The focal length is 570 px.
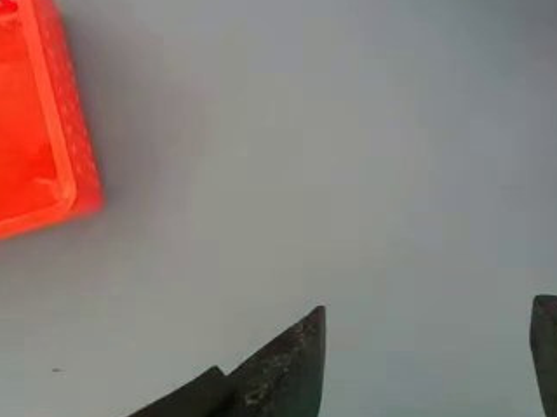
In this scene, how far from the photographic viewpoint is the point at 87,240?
236 mm

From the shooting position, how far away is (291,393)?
7.8 cm

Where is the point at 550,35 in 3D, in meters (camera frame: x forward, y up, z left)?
(0.225, 0.073, -0.115)

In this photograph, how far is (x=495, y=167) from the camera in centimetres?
22.1

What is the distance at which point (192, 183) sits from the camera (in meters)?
0.234

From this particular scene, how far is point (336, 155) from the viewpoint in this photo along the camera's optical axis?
0.751ft

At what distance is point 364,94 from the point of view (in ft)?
0.756

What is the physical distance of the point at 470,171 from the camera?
0.729ft

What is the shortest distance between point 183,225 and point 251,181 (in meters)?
0.032

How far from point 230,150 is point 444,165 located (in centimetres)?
8.7

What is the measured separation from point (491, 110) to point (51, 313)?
194 mm

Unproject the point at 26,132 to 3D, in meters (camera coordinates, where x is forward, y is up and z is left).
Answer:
(0.241, 0.030, 0.098)

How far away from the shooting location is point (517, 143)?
22.1 centimetres

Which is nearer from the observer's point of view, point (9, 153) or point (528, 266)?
point (528, 266)

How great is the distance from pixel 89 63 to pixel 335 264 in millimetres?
130

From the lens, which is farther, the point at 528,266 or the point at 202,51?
the point at 202,51

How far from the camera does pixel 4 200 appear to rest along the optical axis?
23.8cm

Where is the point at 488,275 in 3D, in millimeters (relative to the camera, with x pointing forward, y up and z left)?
(217, -27, -84)

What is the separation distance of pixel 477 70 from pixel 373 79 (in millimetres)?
44

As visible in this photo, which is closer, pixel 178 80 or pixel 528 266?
pixel 528 266

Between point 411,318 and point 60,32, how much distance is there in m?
0.177
